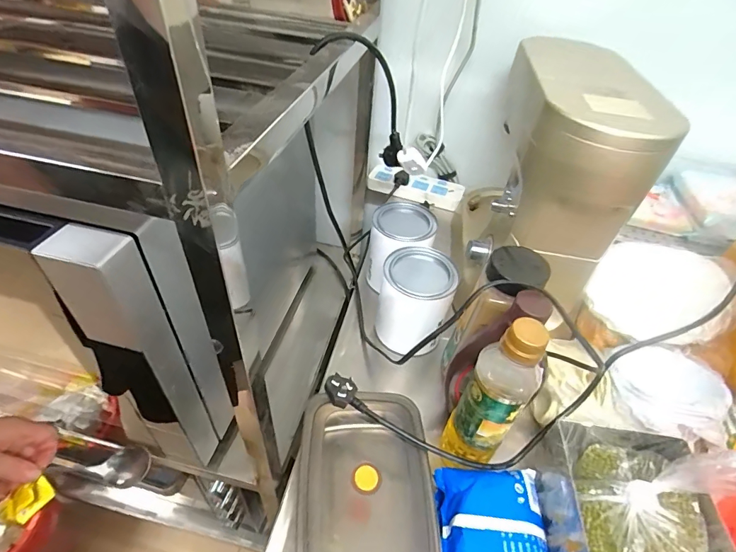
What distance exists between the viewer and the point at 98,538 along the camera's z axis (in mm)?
1069

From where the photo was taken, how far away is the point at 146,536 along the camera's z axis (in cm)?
108.8

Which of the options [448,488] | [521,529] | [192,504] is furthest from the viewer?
[192,504]

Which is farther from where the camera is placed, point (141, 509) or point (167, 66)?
point (141, 509)

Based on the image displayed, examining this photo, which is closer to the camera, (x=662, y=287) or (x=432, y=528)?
(x=432, y=528)

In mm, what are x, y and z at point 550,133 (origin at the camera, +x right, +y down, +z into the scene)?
(190, -149, 414)

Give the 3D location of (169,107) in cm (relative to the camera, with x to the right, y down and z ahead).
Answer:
(-10.5, -8.9, 21.0)

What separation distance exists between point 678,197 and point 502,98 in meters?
0.37

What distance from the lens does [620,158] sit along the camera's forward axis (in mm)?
384

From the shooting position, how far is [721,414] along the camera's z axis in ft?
1.35

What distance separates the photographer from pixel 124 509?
998mm

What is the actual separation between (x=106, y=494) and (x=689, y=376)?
1267 millimetres

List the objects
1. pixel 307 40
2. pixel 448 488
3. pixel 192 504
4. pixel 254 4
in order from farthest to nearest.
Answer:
pixel 192 504
pixel 254 4
pixel 307 40
pixel 448 488

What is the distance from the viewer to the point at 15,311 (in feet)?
2.12

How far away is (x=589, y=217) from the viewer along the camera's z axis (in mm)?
448

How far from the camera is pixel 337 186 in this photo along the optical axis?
3.032 ft

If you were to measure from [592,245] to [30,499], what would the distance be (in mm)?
1217

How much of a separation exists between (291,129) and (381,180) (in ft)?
0.75

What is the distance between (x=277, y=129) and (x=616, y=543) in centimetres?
88.6

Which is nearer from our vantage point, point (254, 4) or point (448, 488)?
point (448, 488)

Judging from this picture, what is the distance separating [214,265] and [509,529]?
1.167 feet

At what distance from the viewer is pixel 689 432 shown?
0.41 m

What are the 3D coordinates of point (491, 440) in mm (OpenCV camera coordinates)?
(122, 163, 393)
